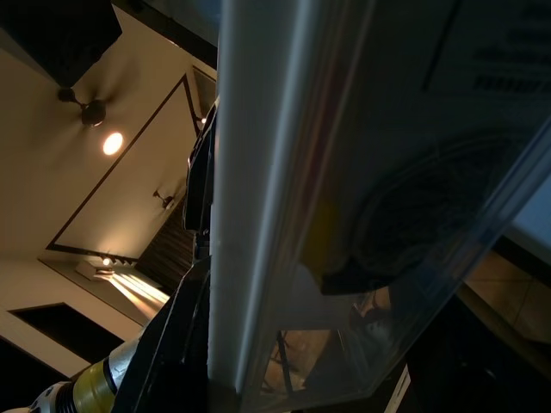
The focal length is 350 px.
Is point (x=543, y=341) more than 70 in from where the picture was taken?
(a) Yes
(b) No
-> (b)
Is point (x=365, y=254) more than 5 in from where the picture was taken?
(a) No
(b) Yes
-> (a)
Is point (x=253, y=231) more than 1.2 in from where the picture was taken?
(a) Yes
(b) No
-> (a)
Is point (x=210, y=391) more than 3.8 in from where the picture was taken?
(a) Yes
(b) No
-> (b)
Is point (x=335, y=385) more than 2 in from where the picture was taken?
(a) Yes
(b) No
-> (a)
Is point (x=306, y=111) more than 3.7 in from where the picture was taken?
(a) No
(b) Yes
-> (a)
